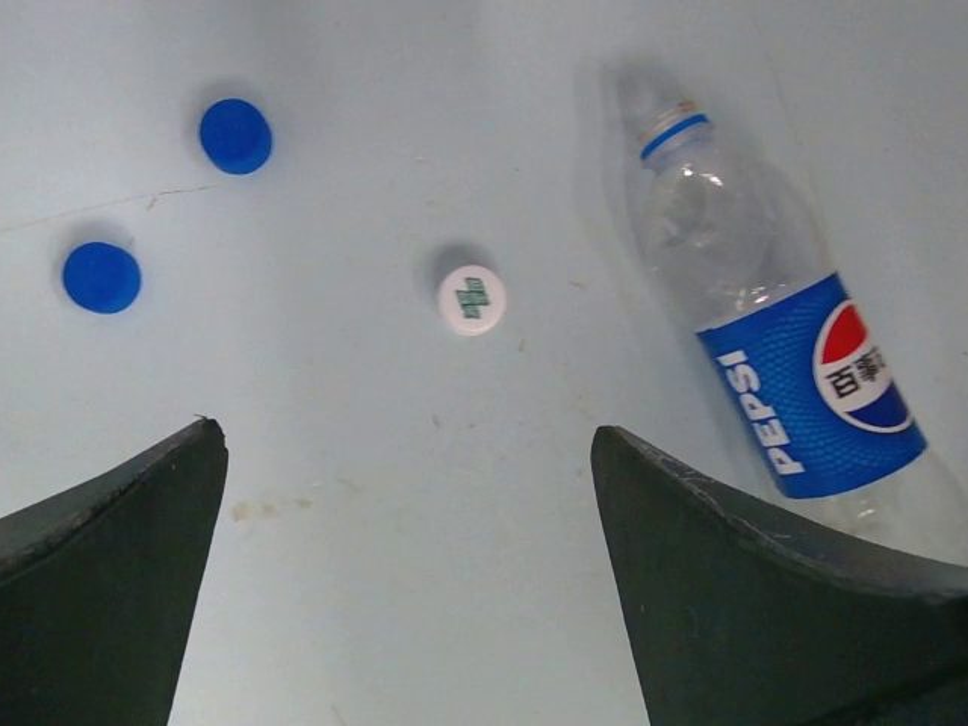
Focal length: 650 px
Q: Suppose the Pepsi bottle at pixel (797, 378) were carried across to the other side of the gripper. Would the gripper then be to the left of it, as the camera sees it?
(A) no
(B) yes
A: A
Q: If image x increased to the left instead, would the x of the white cap at pixel (472, 298) minus the x of the Pepsi bottle at pixel (797, 378) be negative or positive?
(A) positive
(B) negative
A: A
